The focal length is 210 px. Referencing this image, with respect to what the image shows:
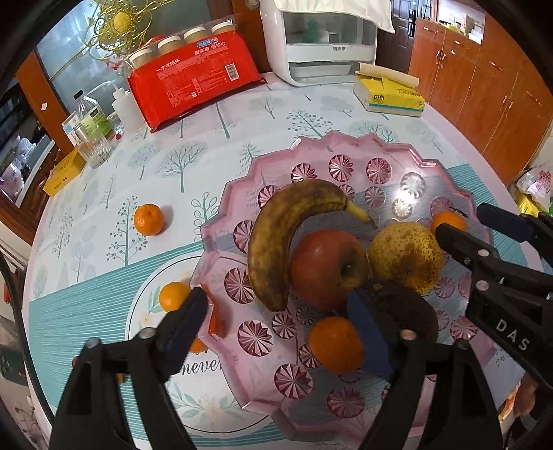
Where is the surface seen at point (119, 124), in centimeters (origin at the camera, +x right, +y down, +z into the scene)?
(-43.1, -30.5, 41.3)

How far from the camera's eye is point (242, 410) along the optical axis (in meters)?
0.145

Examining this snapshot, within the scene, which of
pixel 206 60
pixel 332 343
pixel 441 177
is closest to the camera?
pixel 332 343

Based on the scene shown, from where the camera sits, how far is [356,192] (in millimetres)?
214

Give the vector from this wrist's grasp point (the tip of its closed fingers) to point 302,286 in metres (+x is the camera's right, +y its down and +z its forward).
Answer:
(0.020, 0.003, 0.019)

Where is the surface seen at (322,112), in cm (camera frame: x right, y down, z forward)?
(8.8, -22.6, 34.1)

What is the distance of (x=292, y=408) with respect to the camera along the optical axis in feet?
0.326

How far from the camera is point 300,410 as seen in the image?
0.325ft

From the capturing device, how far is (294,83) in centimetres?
39.1

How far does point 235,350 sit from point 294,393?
0.164ft

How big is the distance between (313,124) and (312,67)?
18.8cm

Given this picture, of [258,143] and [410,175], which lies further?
[258,143]

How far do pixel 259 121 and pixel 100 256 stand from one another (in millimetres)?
347

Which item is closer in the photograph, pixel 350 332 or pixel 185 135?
pixel 350 332

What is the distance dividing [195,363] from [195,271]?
0.346 feet

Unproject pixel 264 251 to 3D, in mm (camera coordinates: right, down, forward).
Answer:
(-8, 12, 153)

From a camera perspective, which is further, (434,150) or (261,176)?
(434,150)

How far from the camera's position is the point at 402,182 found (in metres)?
0.197

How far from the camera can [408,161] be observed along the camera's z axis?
18.7cm

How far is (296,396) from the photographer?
0.362 ft

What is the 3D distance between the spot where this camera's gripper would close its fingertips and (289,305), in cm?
5.3

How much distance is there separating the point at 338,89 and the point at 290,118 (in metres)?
0.180

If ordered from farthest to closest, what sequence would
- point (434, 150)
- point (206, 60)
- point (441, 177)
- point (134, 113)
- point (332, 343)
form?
point (134, 113) → point (206, 60) → point (434, 150) → point (441, 177) → point (332, 343)

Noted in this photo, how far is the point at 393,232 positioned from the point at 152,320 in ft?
0.835

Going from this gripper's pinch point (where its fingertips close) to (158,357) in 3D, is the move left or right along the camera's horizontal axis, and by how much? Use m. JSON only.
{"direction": "left", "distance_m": 0.043}

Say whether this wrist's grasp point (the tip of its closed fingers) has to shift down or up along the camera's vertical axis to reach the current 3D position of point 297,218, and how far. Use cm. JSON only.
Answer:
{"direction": "up", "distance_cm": 4.7}

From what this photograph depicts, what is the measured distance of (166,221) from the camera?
0.836ft
